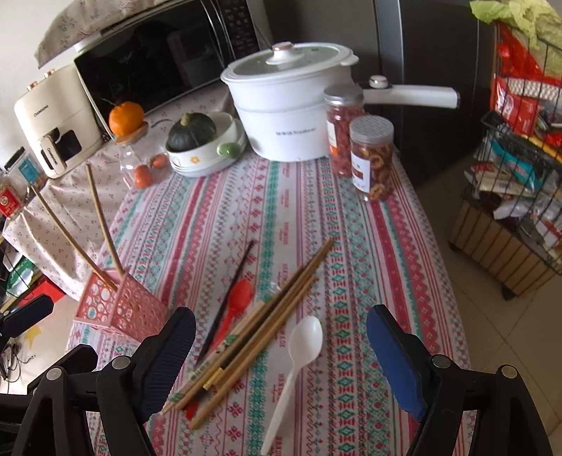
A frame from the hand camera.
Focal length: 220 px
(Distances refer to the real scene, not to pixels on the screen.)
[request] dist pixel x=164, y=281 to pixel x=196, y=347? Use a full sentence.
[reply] In the real scene, pixel x=164, y=281 and pixel x=196, y=347 are separated by 12.7 cm, point to point.
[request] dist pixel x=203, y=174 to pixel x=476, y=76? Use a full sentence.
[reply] In the real scene, pixel x=203, y=174 and pixel x=476, y=76 are separated by 93.9 cm, point to point.
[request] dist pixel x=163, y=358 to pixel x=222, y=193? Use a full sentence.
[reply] In the real scene, pixel x=163, y=358 and pixel x=222, y=193 are separated by 40.6 cm, point to point.
